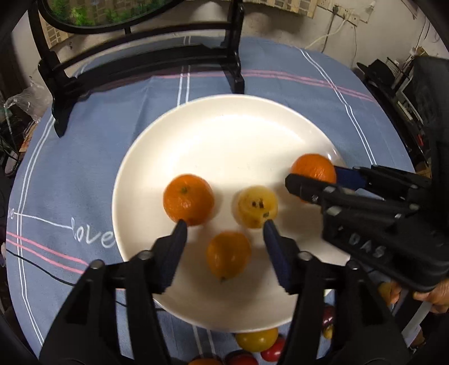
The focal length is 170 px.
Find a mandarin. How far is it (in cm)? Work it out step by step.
Pixel: (189, 198)
Opposite edges: (162, 200), (214, 200)
Span in the image = 214 - 162 = 52 px
True span ~ 4.4 cm
Depth = focal length * true span / span in the image = 170 * 4.4 / 52 = 14.4 cm
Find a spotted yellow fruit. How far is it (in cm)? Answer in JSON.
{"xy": [257, 206], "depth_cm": 13.6}
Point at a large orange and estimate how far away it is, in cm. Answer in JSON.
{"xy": [313, 170], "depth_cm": 12.6}
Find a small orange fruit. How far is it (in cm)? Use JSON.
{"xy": [227, 255], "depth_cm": 12.0}
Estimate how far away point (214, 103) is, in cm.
19.8
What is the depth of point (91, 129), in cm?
20.1
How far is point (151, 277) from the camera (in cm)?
6.4
